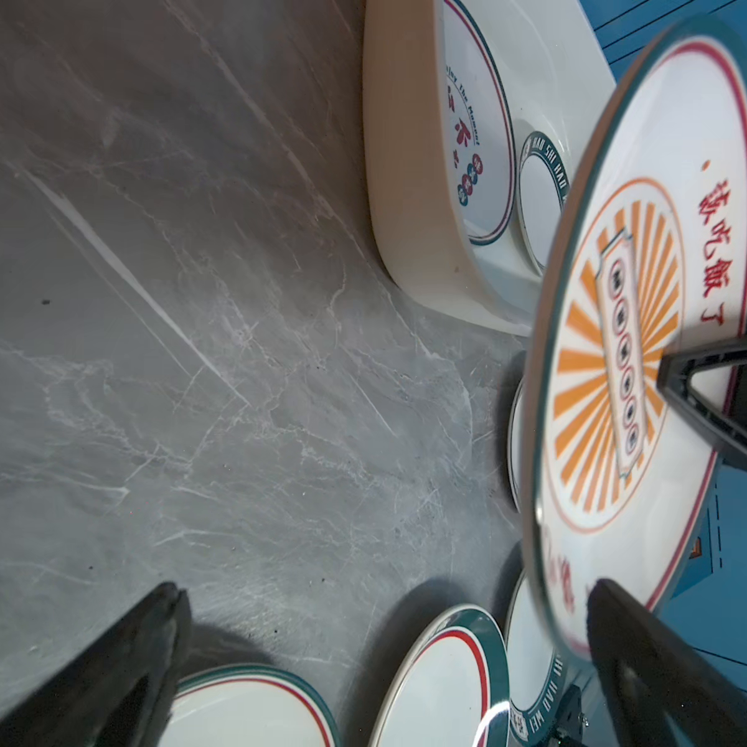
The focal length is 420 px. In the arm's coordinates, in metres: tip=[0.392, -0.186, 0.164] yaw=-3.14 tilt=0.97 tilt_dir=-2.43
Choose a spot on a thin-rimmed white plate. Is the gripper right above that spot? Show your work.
Thin-rimmed white plate: pixel (446, 706)
Spot straight below the gripper: (140, 508)
Gap right in the image ≈ 0.245 m
Gap up in the image ≈ -0.192 m
Image right, in the arm's axes = (cos(yaw), sin(yaw)) = (cos(-3.14), sin(-3.14)) = (-1.000, -0.002)
Image up, in the arm's axes = (-sin(yaw), cos(yaw)) = (0.002, -1.000)
Move = gap right × image right + gap up × image up = 0.245 × (-1.000, -0.002) + (-0.192) × (0.002, -1.000) = (-0.245, 0.192) m
Target = tip + move = (0.392, -0.186) + (-0.245, 0.192) = (0.147, 0.006) m
Distance to move = √((-0.245)² + 0.192²) = 0.311 m
Lined up (within 0.02 m)? 0.311 ≥ 0.02, so no
